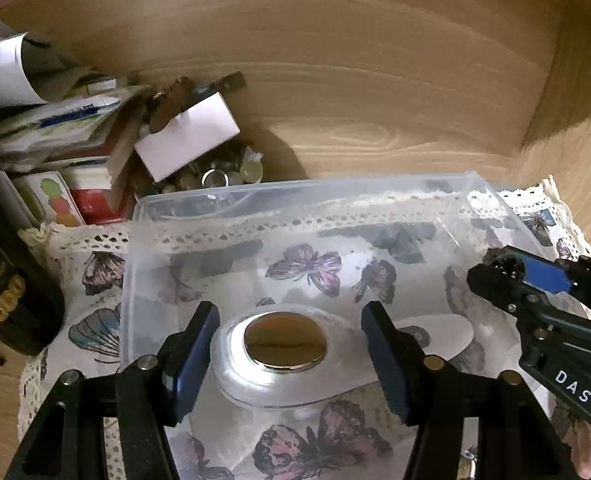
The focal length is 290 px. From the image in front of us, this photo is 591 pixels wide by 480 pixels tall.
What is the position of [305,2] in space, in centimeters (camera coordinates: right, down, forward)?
(0.9, -19.5, 17.3)

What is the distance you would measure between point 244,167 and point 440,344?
0.181m

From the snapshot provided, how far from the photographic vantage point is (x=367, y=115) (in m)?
0.268

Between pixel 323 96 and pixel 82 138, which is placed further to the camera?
pixel 323 96

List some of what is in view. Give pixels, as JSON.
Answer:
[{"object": "clear bin", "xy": [291, 188]}]

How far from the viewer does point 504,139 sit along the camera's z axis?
1.037 feet

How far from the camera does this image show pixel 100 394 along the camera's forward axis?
6.1 cm

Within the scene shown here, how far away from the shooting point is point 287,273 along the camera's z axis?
20.6 centimetres

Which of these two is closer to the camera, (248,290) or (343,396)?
(343,396)

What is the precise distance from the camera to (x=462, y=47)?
0.704ft

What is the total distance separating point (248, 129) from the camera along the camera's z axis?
0.832 feet

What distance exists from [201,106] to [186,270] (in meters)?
0.114

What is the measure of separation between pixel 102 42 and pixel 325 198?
0.229 m

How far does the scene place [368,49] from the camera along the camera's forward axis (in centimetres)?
21.4

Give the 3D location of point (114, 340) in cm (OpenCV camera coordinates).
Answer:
(-11.4, 6.4, 14.5)

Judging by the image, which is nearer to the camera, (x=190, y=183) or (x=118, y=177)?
(x=118, y=177)

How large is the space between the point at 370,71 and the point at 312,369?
0.256m

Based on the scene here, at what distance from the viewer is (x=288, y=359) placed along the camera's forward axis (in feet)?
0.321
